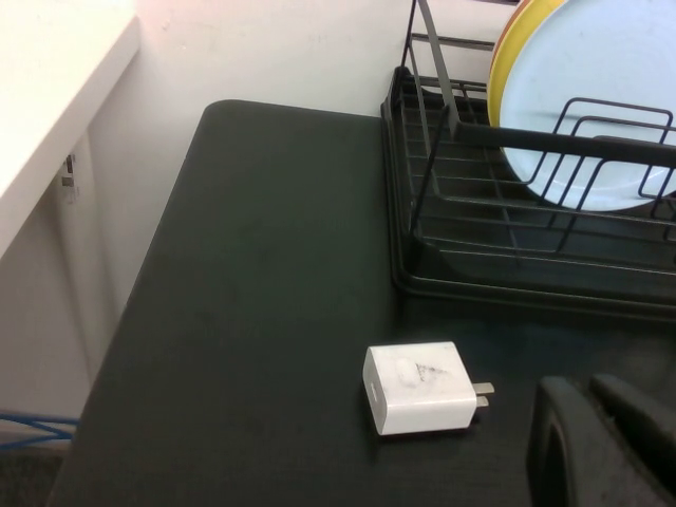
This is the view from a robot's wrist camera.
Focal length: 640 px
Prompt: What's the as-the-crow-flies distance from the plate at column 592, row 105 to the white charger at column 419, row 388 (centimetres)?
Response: Approximately 28.9 cm.

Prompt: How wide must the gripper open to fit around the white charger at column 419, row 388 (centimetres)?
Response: Approximately 6.1 cm.

